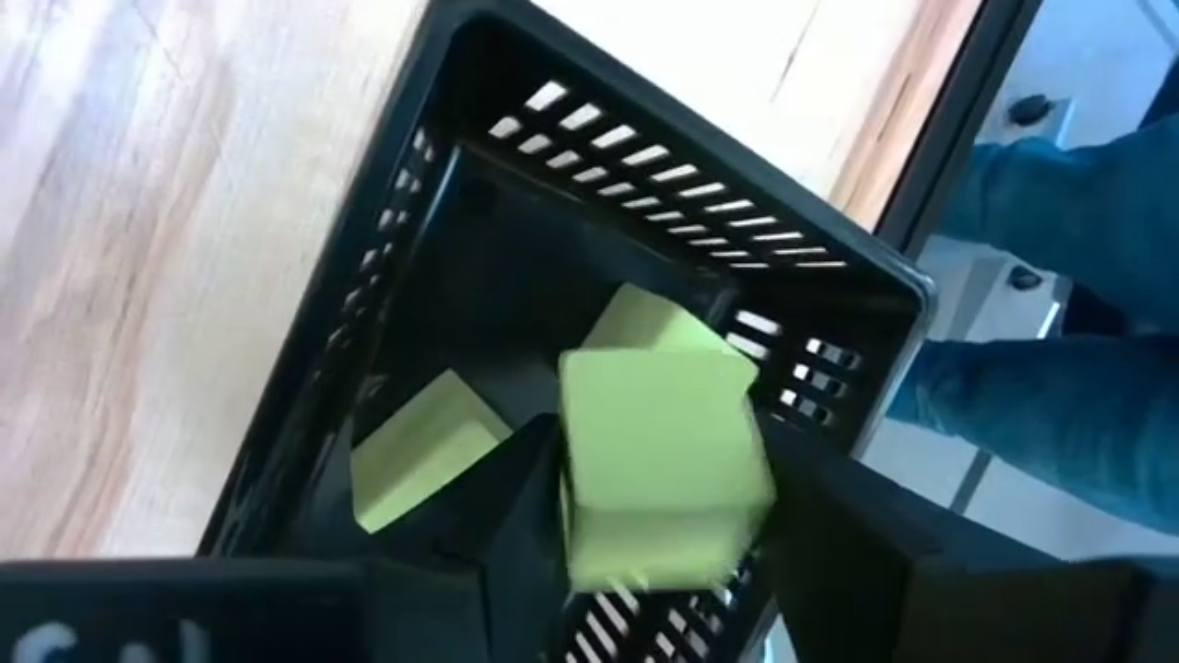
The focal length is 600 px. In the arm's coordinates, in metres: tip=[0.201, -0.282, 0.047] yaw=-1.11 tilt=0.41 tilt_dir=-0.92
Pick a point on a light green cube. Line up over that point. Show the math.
Light green cube: pixel (662, 463)
Spot straight below the gripper: (650, 441)
Offset right in the picture ~ -0.009 m (measured in the arm's xy plane; from this camera angle, the point appears right of the landing spot)
Offset up in the picture ~ 0.007 m (measured in the arm's xy plane; from this camera angle, the point appears below the landing spot)
Picture right, in the arm's axes = (cos(yaw), sin(yaw)) = (cos(-1.11), sin(-1.11)) = (0.445, -0.896)
Picture up, in the arm's axes = (-sin(yaw), cos(yaw)) = (0.896, 0.445)
Move = offset right * picture right + offset up * picture up = -0.009 * (0.445, -0.896) + 0.007 * (0.896, 0.445) = (0.002, 0.011) m
Target = tip + move = (0.201, -0.282) + (0.002, 0.011) = (0.203, -0.271) m
Distance to move = sqrt(0.002**2 + 0.011**2) = 0.011 m
Lined up before moving (within 0.02 m)? 0.011 < 0.02, so yes
